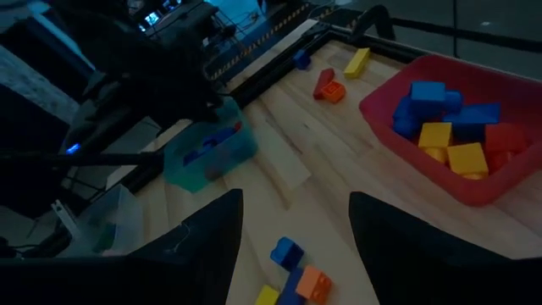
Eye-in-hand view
<question>ok so the surface at [109, 233] and the surface at [323, 272], which one is further away from the camera in this shot
A. the surface at [109, 233]
B. the surface at [323, 272]</question>
<answer>A.</answer>
<question>Judging from the image, how far is the surface at [109, 233] from the red bin seen at [398, 119]?
A. 592mm
B. 924mm</question>
<answer>A.</answer>
<question>How far do you reckon the surface at [13, 226] is from the surface at [391, 243]?
A. 8528mm
B. 1131mm
C. 2218mm
D. 4350mm</question>
<answer>D.</answer>
<question>Please report the distance between the lens and the surface at [391, 243].
A. 291mm
B. 39mm
C. 149mm
D. 76mm</question>
<answer>D.</answer>
